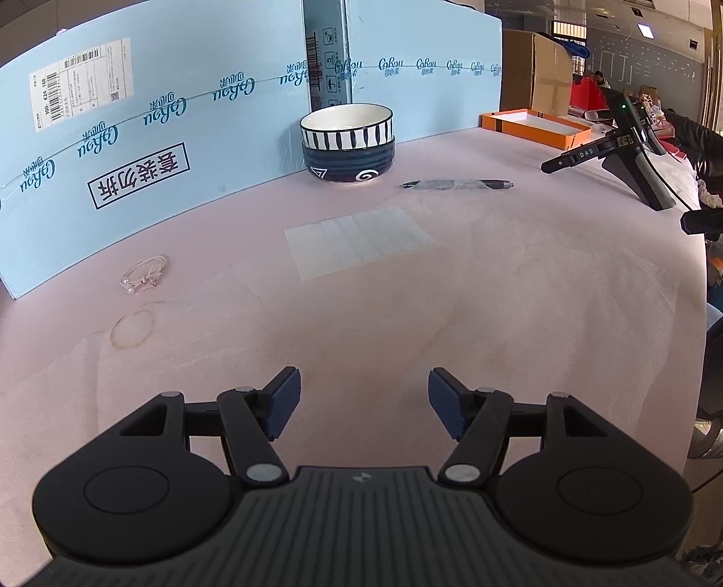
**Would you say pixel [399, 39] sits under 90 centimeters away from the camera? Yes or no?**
Yes.

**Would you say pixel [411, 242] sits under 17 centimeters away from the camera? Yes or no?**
No.

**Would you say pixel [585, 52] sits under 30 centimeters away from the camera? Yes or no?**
No.

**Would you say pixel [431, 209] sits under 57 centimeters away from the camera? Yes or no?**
Yes.

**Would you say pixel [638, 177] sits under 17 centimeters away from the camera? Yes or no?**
No.

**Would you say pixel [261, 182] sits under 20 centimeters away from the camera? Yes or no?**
No.

